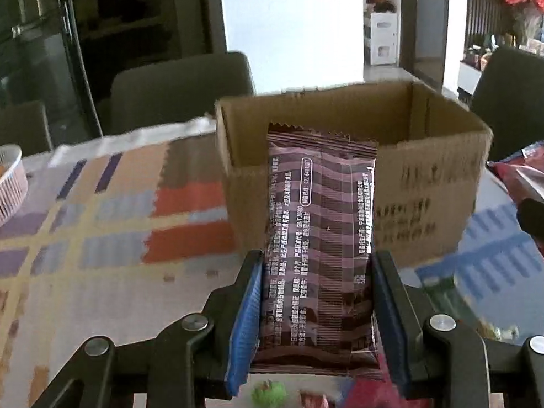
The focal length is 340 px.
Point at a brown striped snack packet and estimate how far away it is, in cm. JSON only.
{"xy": [316, 300], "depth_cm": 10.5}
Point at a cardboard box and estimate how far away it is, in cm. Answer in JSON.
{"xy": [433, 143], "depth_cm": 25.2}
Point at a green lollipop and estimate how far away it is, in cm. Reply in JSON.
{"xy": [267, 395], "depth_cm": 20.8}
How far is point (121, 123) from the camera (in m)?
0.726
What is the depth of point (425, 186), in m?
0.275
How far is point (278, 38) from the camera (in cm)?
134.2
